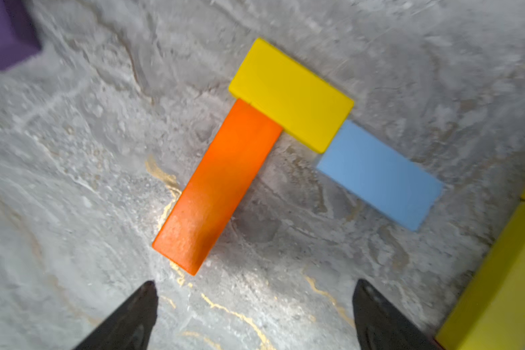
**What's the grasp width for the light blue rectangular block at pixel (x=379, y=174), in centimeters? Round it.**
I'd estimate 3 cm.

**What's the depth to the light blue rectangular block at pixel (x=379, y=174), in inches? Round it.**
Roughly 5 in.

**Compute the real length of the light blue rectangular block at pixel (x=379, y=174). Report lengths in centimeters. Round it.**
Probably 6 cm.

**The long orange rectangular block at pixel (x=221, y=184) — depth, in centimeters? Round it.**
Estimated at 12 cm.

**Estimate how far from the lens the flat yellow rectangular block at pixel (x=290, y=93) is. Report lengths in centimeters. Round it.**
It's 12 cm away.

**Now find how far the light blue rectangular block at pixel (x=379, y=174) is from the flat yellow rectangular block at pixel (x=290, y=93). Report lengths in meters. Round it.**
About 0.06 m apart.

